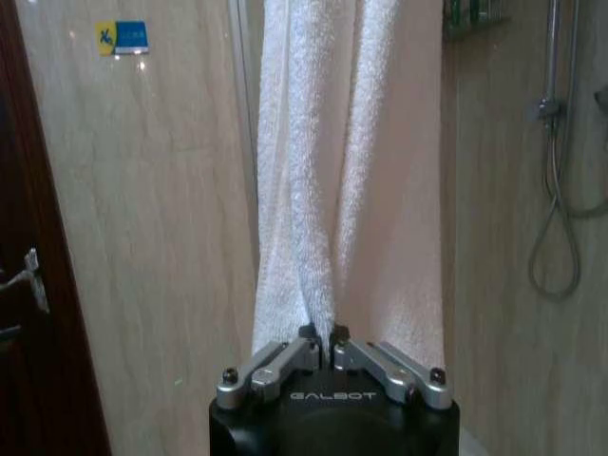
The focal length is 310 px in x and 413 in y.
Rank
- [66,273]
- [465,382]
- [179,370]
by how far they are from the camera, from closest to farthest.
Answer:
1. [66,273]
2. [179,370]
3. [465,382]

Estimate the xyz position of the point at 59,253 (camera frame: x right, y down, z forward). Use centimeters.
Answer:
(-66.6, 3.9, 82.3)

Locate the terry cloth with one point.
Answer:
(323, 190)

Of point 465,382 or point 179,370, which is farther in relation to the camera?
point 465,382

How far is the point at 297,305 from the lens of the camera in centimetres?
20.1

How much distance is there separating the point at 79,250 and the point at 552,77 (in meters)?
1.367

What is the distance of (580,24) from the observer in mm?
813

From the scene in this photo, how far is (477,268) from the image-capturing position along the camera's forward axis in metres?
1.172

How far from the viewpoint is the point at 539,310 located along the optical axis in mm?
978

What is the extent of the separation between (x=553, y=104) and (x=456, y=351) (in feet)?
2.574

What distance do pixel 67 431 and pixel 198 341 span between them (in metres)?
0.459

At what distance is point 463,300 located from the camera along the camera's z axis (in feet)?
4.097

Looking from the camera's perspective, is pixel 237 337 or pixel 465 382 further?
pixel 465 382

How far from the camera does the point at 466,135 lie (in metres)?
1.168

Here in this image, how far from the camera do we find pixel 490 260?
111.8 centimetres

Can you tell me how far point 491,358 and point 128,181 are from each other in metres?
1.307

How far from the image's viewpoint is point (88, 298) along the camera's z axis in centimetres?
87.0

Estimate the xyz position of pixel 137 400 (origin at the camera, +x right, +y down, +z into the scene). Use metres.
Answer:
(-0.528, 0.386, 0.951)
